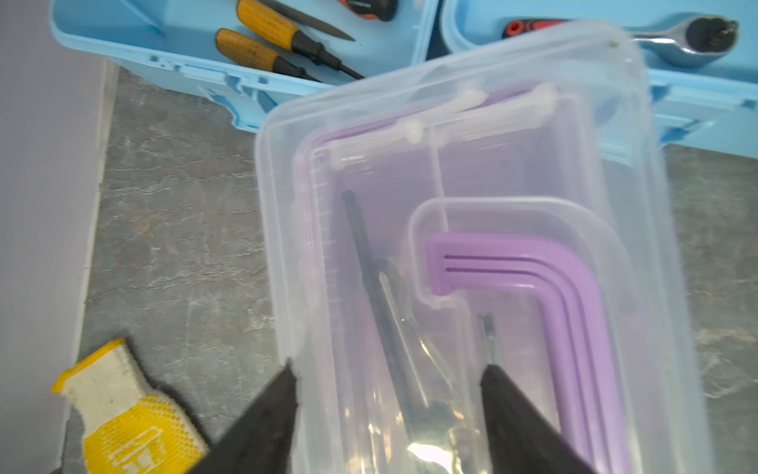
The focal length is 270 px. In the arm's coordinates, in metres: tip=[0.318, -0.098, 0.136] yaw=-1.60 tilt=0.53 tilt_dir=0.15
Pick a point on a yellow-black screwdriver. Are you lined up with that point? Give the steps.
Yellow-black screwdriver: at (272, 27)
Going straight down, the gripper lands at: (396, 307)
Offset right in the image ≈ -0.106 m
Offset up in the image ≈ 0.228 m
Image right, in the arm's axes = (cos(yaw), sin(yaw)) = (cos(-1.60), sin(-1.60)) = (-0.029, -1.000)
Image up, in the arm's axes = (-sin(yaw), cos(yaw)) = (1.000, -0.029)
Move = offset right × image right + offset up × image up = -0.106 × (-0.029, -1.000) + 0.228 × (1.000, -0.029) = (0.231, 0.099) m
Target = tip + move = (0.318, -0.098) + (0.231, 0.099) = (0.549, 0.001) m
Length of the move = √(0.231² + 0.099²) = 0.251 m
Lined up (within 0.02 m)? 0.251 ≥ 0.02, so no
